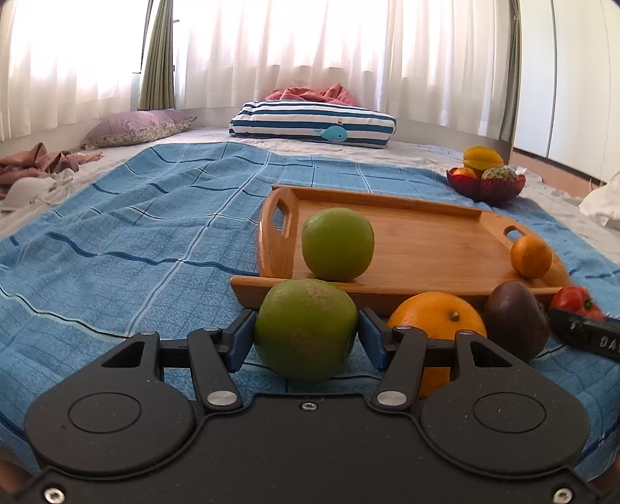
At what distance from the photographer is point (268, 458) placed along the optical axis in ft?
0.139

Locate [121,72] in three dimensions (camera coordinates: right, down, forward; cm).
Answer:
(-100.8, -91.8, 109.5)

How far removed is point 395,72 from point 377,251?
1.635 metres

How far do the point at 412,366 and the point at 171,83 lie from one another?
6.327 ft

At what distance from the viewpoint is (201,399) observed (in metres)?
0.059

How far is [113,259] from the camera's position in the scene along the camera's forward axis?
245 mm

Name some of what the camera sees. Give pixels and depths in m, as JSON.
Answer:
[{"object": "wooden tray", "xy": [426, 248], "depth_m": 0.316}, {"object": "small orange", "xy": [531, 258], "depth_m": 0.245}, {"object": "purple pillow", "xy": [140, 126], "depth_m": 1.086}, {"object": "dark purple fruit", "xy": [515, 322], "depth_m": 0.155}, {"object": "green apple", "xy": [306, 330], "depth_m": 0.123}]

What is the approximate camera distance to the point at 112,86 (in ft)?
3.479

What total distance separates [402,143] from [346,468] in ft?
5.443

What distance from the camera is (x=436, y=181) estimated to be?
686mm

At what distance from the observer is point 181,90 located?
152.3 centimetres

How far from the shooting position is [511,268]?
28.9 cm

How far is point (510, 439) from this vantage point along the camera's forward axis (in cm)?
3.8

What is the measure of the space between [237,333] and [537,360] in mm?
222

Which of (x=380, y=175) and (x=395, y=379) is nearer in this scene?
(x=395, y=379)

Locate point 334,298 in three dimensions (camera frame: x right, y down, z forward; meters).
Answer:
(0.012, 0.025, 0.134)

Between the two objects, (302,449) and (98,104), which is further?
(98,104)

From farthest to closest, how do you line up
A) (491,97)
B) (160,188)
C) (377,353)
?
(491,97) > (160,188) > (377,353)
